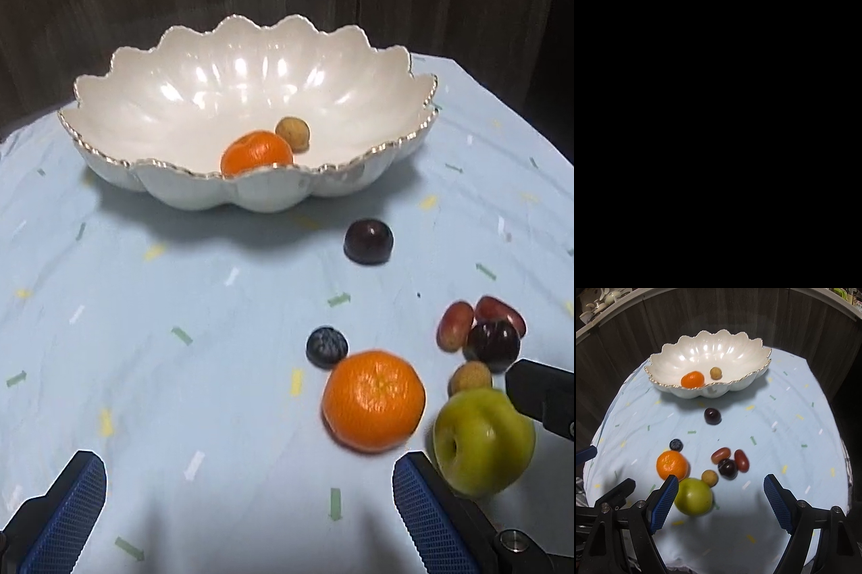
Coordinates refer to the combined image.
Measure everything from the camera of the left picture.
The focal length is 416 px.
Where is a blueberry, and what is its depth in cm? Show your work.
Location: (326, 347)
Opposite edges: (310, 362), (340, 332)
Apparent size = sqrt((340 - 310)**2 + (362 - 332)**2) = 42 px
Physical size ~ 2.2 cm
Depth = focal length * physical size / apparent size = 416 * 2.2 / 42 = 21.8 cm
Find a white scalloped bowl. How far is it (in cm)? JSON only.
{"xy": [186, 87], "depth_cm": 33.6}
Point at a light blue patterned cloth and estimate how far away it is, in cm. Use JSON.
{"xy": [118, 358], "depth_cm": 21.6}
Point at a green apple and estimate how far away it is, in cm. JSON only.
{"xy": [484, 442], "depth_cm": 14.2}
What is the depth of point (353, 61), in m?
0.309
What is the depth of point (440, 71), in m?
0.365
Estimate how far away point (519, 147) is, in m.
0.294
